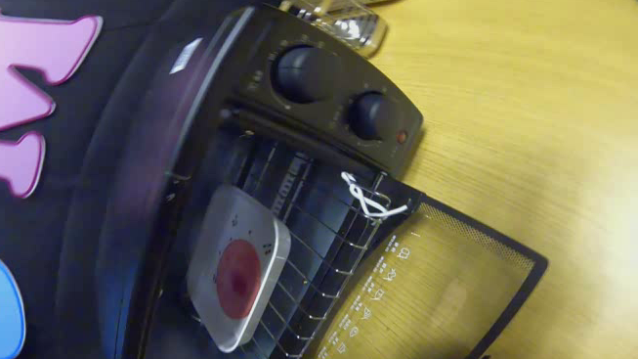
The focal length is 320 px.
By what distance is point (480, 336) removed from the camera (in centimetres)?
18.3

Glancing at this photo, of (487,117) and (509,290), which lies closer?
(509,290)

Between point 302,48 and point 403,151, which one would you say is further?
point 403,151

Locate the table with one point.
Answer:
[589, 177]

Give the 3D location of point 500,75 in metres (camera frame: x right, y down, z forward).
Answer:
(0.171, -0.123, 0.247)

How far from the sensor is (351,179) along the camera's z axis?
8.53 inches

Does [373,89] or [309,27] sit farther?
[373,89]

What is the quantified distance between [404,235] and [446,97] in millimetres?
155

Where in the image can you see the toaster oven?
(286,177)

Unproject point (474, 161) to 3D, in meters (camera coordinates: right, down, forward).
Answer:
(0.127, -0.022, 0.238)

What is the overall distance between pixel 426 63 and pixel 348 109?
0.174 m

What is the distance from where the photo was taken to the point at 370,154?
21.6 centimetres

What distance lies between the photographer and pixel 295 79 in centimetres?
15.5

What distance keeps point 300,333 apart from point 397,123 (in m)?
0.202

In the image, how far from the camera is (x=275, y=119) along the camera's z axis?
163 mm

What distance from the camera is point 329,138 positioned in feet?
0.623

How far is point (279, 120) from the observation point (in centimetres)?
16.5

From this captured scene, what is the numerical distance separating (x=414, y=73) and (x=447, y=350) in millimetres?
296

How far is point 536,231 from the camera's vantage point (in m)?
0.188
